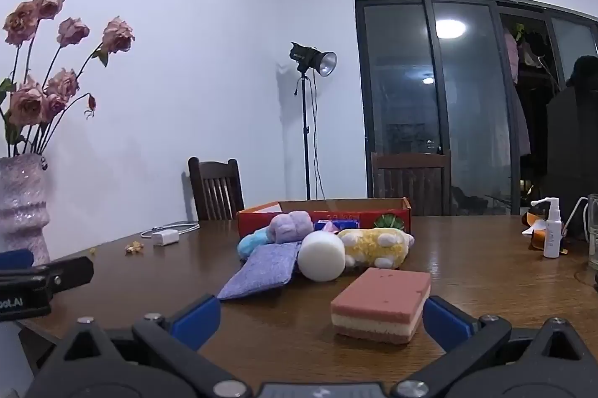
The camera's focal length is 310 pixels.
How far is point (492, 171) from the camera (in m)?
2.104
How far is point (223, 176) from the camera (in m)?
1.357
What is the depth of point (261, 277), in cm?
34.4
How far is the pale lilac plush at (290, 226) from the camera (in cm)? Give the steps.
Real span ≈ 6.9 cm
Edges: (266, 232), (312, 222)
Span in the image = √((312 − 266)² + (232 − 222)²) = 47 px
Depth = focal length × real span / span in the image = 310 × 6.9 / 47 = 45.5 cm
